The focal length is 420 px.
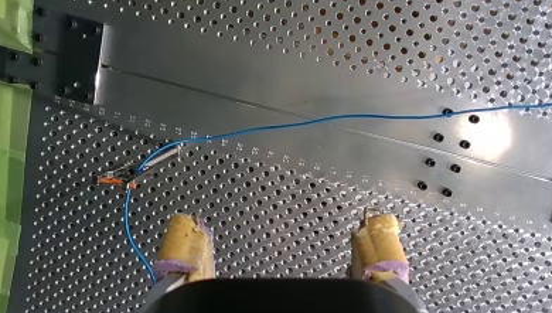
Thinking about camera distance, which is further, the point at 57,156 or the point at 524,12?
the point at 57,156

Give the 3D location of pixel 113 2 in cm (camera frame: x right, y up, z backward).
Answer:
(-19.1, 18.2, -51.2)

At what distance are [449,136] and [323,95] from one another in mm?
154

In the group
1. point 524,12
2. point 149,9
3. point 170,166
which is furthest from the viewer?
point 170,166

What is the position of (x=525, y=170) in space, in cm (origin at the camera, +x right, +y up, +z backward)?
(29.0, -1.7, -49.6)

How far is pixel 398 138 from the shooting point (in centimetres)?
50.5

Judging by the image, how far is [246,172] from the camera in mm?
535

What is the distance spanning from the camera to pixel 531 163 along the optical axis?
0.49m

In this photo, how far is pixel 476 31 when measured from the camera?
472mm

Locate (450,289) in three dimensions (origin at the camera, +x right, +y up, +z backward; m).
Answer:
(0.221, -0.168, -0.535)

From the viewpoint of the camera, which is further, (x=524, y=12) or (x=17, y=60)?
(x=17, y=60)

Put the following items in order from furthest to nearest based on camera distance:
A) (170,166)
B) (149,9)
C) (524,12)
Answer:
(170,166), (149,9), (524,12)

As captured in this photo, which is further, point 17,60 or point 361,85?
point 17,60

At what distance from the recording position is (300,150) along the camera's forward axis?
522 mm

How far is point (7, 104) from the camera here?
55.3 centimetres

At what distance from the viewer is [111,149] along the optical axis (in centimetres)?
55.0

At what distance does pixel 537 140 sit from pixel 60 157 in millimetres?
584

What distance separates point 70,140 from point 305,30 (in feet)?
1.08

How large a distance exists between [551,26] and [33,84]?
60.9cm

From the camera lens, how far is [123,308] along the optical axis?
594 mm

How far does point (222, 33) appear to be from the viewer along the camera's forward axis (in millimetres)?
505

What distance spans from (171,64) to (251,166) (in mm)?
156

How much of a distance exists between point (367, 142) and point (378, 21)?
0.14 metres
